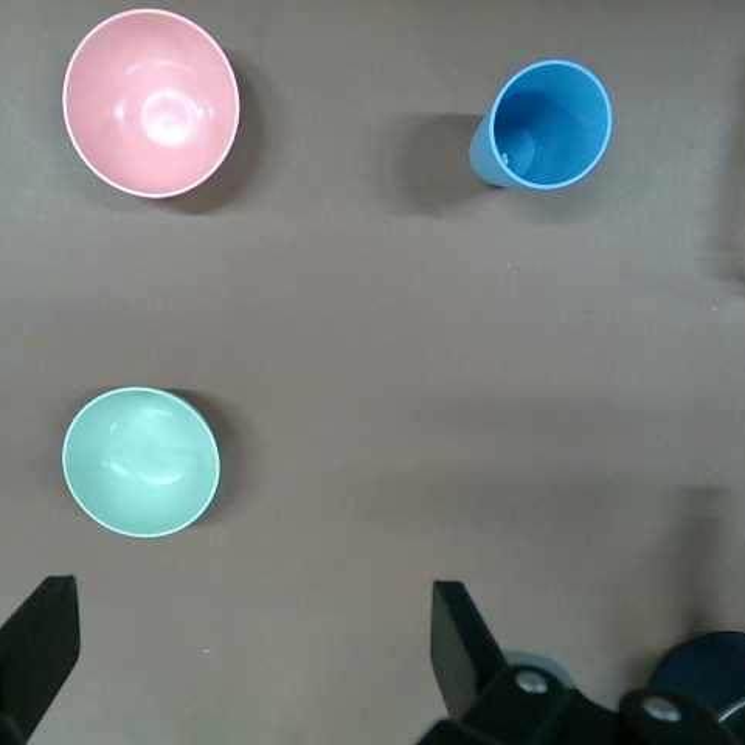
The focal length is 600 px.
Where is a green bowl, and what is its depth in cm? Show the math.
Position in the image: (142, 461)
Opposite edges: (62, 462), (219, 462)
Size in the image = 219 - 62 = 157 px
Actual size: about 13.5 cm
Depth = focal length * actual size / size in the image = 600 * 13.5 / 157 = 51.6 cm
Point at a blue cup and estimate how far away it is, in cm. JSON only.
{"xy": [545, 124], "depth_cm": 47.7}
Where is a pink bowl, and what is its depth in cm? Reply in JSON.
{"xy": [151, 103], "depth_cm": 49.7}
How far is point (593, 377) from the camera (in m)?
0.54
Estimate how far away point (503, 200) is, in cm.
51.5
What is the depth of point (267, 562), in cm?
58.2
